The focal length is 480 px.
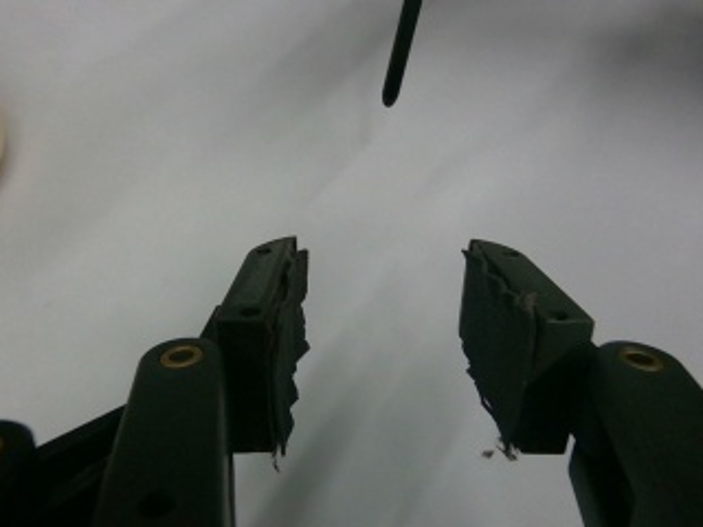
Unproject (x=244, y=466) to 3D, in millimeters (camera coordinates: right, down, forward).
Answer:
(-33, 63, 146)

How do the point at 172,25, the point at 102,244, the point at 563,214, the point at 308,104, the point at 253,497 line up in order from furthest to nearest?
the point at 172,25 → the point at 308,104 → the point at 563,214 → the point at 102,244 → the point at 253,497

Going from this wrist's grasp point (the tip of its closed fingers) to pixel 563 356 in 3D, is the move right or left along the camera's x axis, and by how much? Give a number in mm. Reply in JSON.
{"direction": "right", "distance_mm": 27}

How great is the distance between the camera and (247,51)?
238mm

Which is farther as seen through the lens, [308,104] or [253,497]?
[308,104]

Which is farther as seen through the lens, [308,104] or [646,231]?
[308,104]

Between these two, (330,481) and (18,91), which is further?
(18,91)

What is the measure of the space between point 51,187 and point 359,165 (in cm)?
12.8

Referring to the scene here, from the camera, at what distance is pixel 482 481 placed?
5.85 inches

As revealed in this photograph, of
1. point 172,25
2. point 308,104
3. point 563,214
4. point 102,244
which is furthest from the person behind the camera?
point 172,25

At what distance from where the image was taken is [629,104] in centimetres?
23.7

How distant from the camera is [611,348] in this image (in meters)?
0.074

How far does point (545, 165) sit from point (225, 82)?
0.505ft

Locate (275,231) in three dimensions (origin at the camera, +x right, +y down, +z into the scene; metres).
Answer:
(-0.030, -0.013, 0.188)

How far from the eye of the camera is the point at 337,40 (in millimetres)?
247

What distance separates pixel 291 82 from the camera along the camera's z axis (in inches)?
9.02

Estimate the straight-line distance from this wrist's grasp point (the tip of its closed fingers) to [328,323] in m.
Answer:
0.061

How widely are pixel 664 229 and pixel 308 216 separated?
14.8cm

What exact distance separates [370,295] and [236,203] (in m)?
0.067

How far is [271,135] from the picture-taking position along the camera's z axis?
0.212m

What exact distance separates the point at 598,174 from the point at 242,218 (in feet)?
0.512

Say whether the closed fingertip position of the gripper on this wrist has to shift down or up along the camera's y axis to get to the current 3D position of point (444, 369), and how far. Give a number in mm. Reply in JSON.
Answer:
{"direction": "down", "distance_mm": 29}

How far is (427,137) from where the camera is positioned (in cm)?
21.7

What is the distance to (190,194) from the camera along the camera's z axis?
194 mm

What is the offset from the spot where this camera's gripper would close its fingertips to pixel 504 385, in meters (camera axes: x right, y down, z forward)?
(0.020, 0.014, -0.029)

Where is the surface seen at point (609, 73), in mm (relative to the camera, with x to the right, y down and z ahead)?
(132, -98, 247)

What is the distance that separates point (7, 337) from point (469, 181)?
0.186m
